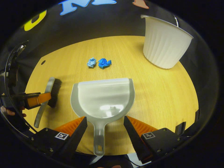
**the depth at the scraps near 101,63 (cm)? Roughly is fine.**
About 24 centimetres

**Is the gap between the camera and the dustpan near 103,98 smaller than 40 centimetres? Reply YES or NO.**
YES

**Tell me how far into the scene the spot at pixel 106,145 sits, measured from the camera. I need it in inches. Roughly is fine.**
About 5 inches

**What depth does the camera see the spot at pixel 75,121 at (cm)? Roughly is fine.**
About 11 centimetres

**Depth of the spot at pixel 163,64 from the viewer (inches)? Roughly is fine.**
About 9 inches

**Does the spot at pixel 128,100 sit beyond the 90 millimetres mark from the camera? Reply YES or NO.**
YES

